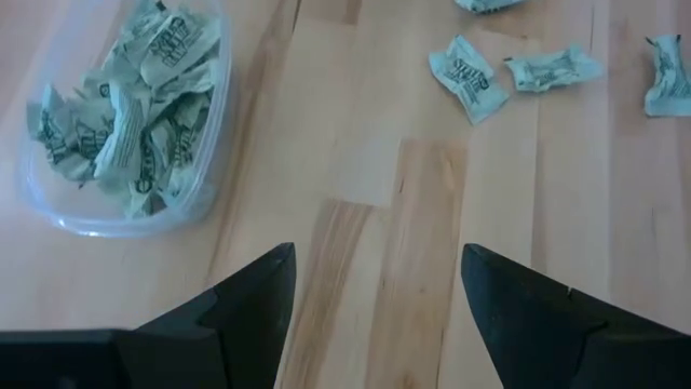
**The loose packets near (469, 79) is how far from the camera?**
230 mm

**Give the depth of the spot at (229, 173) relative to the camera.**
221 mm

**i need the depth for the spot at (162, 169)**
187 mm

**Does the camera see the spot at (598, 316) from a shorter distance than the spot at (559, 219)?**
yes

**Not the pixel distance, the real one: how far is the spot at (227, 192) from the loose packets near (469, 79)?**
173 mm

